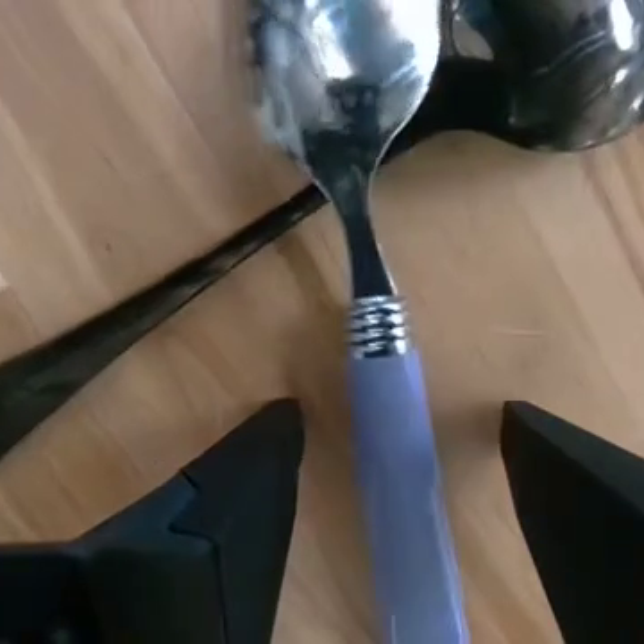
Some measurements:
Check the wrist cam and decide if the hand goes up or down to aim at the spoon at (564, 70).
Up, in the image.
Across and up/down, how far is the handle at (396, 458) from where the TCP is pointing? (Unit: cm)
The offset is 0.4 centimetres to the left and 0.1 centimetres down.
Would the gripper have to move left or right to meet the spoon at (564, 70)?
Easy: right.
